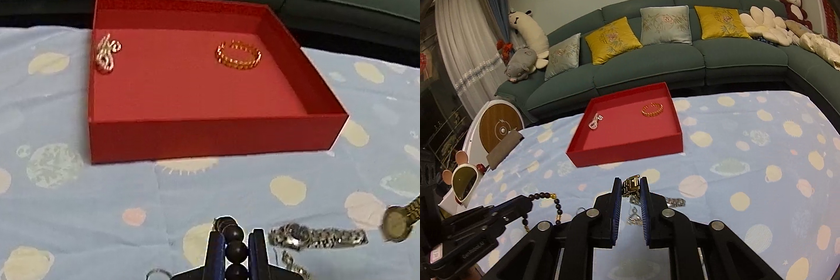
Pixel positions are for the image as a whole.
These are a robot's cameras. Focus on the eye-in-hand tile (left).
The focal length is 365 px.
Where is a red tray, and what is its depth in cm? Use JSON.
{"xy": [214, 135], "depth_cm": 31.2}
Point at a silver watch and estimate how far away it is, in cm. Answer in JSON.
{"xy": [317, 236], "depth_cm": 29.6}
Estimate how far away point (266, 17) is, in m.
0.489
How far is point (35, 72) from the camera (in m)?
0.356
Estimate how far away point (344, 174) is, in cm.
35.9
